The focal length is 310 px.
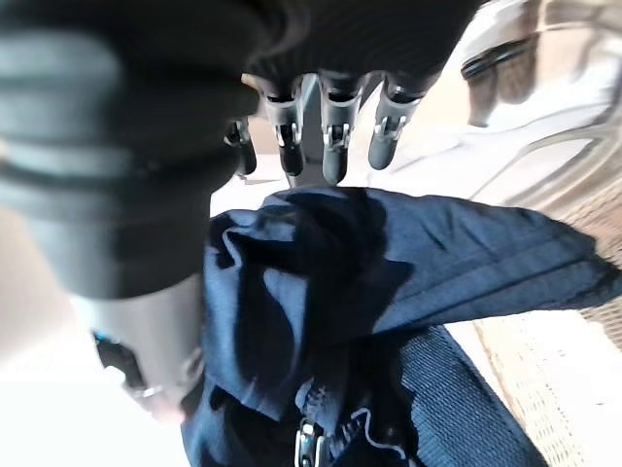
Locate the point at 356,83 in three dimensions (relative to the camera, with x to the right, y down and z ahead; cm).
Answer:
(2.4, -6.8, 12.6)

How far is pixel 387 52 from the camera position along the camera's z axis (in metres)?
0.07

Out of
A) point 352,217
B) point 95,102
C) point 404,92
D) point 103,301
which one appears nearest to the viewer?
point 95,102

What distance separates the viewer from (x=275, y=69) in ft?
0.24

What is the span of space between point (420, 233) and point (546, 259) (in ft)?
0.19

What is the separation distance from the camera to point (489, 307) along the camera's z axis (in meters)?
0.14

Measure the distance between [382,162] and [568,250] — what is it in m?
0.10

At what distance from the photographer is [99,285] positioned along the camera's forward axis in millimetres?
63

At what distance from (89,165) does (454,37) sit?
8.1 cm

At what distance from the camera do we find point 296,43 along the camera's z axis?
0.06 meters

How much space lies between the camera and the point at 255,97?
64 millimetres

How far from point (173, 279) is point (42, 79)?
0.04 metres

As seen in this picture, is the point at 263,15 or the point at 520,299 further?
the point at 520,299

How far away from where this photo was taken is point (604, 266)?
14.6cm

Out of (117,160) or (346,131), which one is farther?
(346,131)

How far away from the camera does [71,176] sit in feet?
0.16

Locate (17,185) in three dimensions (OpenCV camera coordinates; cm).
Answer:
(-4.5, -1.0, 4.9)

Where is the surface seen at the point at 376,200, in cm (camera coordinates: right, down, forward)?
(4.1, -2.5, 15.9)

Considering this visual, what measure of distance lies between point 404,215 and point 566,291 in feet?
0.27

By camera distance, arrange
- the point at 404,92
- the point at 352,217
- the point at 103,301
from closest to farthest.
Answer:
the point at 103,301 → the point at 404,92 → the point at 352,217

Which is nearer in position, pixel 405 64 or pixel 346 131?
pixel 405 64

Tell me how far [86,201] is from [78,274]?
18 millimetres

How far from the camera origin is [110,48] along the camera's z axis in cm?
3.9
